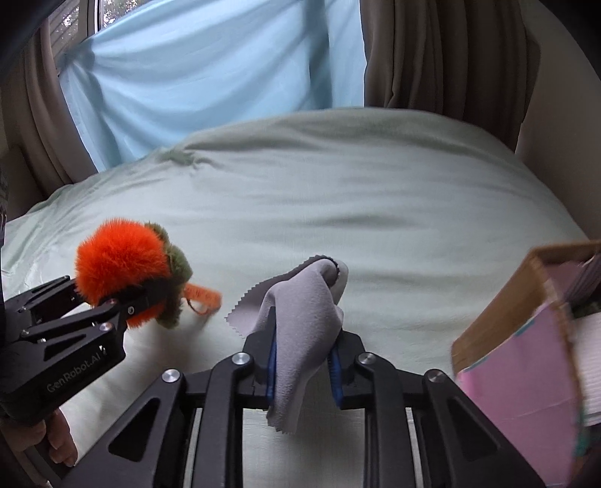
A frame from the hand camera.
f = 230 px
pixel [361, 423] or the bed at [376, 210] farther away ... the bed at [376, 210]
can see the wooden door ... false
